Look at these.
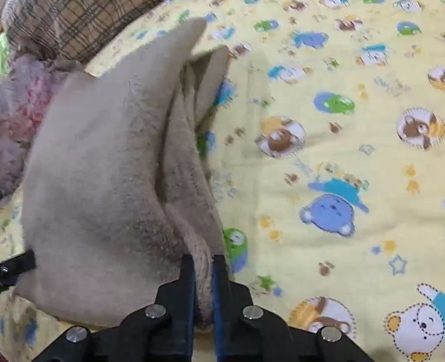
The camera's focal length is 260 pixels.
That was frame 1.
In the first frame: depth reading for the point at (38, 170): 7.4 inches
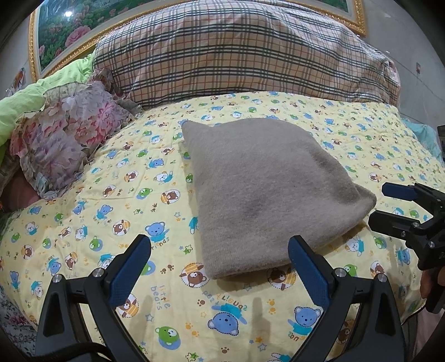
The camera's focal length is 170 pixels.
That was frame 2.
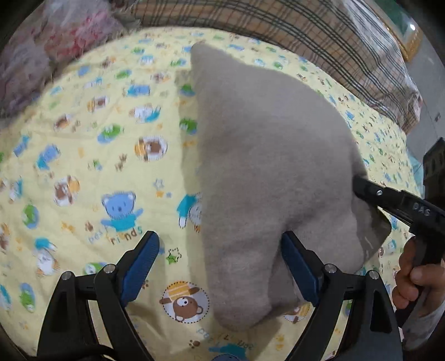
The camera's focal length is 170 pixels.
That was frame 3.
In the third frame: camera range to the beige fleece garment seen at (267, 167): 4.0 inches
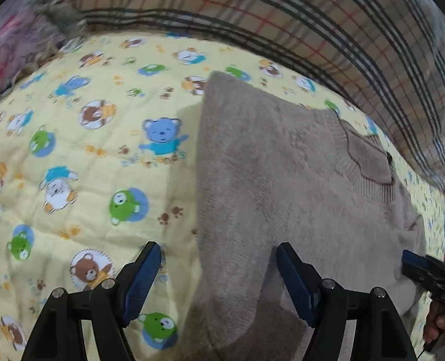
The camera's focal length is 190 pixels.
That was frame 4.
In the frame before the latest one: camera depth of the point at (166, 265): 4.2 inches
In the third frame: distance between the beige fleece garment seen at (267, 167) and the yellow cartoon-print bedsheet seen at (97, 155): 5.8 inches
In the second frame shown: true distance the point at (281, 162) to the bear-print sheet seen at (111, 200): 11.2 inches
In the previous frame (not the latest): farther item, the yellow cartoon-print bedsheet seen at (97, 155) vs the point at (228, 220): The yellow cartoon-print bedsheet seen at (97, 155)
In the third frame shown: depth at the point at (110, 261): 3.8 inches
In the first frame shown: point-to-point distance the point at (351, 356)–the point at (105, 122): 7.2 inches
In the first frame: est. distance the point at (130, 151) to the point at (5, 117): 23.3 inches
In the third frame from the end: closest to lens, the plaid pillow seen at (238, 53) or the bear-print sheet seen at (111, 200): The bear-print sheet
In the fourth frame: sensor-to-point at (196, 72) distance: 6.5 inches
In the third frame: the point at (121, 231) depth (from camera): 4.3 inches
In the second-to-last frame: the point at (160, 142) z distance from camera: 6.2 inches
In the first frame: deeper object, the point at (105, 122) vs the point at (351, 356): The point at (105, 122)
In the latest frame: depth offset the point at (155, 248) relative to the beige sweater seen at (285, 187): -1.0 inches
